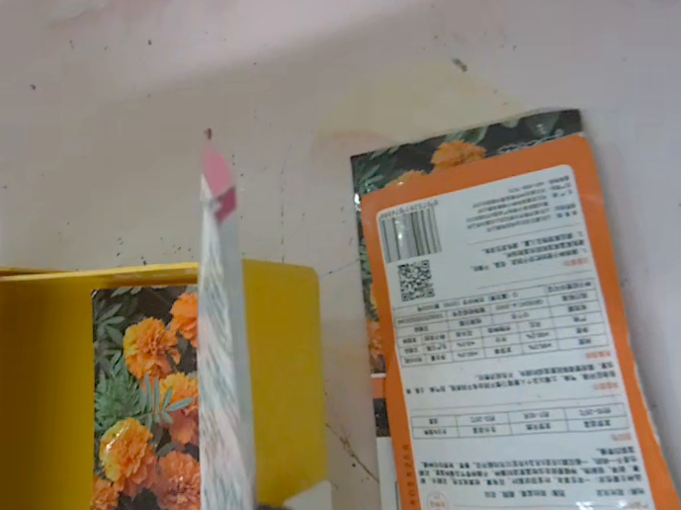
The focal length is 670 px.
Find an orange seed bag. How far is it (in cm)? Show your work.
Location: (522, 380)
Edge pixels: (393, 433), (637, 375)
Size in the image = √((637 - 393)² + (433 - 375)²) = 251 px
Actual size ≈ 10.8 cm
Distance from the camera = focal length × actual size / size in the image = 670 × 10.8 / 251 = 28.8 cm
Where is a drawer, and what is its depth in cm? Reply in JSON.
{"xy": [287, 371], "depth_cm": 24.9}
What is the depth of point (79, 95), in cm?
48.8
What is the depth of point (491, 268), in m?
0.304
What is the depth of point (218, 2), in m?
0.426
